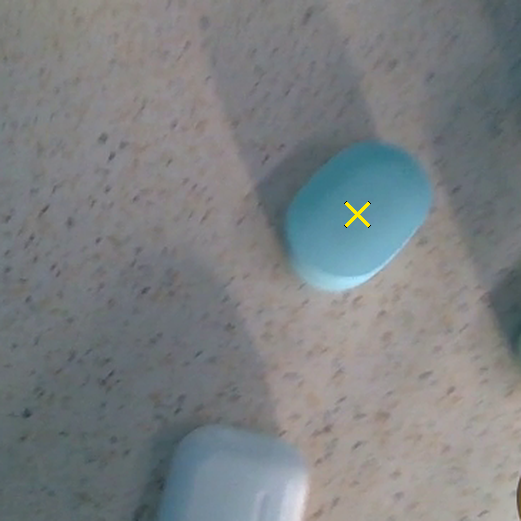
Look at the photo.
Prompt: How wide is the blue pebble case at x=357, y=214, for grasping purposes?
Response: Approx. 0.040 metres.

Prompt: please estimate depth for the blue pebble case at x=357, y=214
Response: Approx. 0.194 metres.

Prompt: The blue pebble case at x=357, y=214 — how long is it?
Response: Approx. 0.060 metres.

